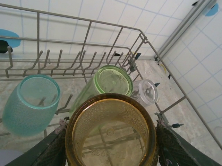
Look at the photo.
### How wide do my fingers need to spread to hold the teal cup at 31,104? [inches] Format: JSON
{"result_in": 2.6}

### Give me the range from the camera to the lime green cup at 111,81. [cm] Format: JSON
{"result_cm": 19.6}

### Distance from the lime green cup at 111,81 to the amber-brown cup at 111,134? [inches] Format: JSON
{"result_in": 4.1}

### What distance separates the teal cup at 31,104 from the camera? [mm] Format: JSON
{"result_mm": 169}

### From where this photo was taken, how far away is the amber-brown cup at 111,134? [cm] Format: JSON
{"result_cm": 10.0}

